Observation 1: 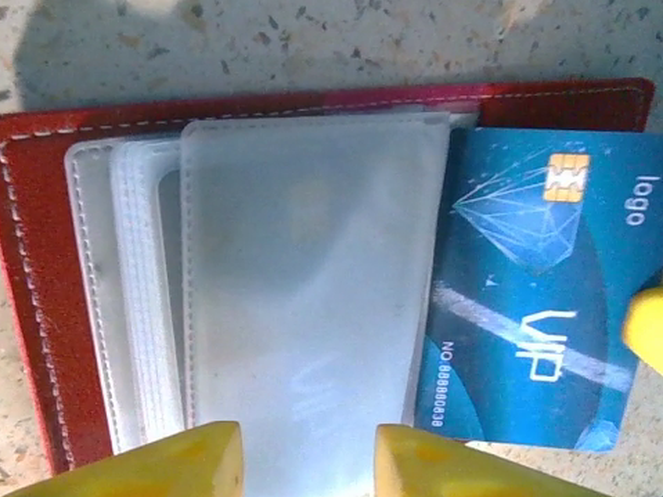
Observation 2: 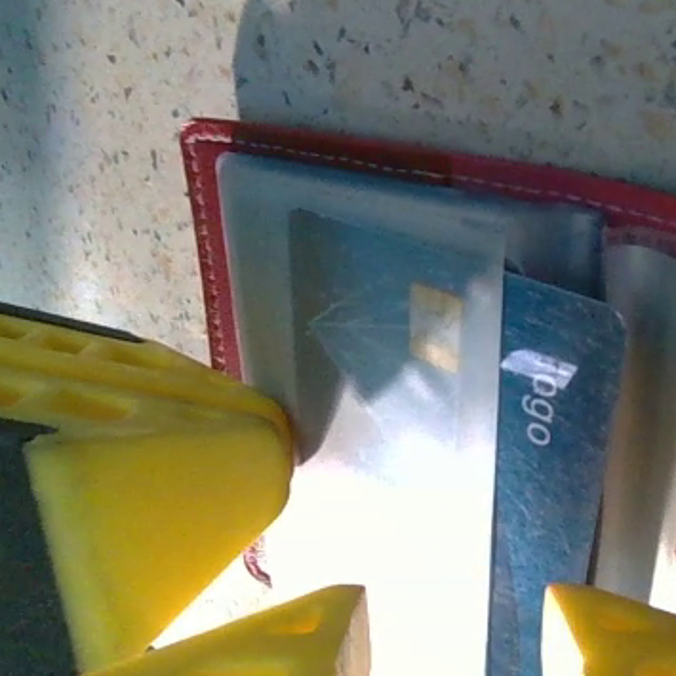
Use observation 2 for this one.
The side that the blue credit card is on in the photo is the right.
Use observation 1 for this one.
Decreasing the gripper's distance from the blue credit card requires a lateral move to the right.
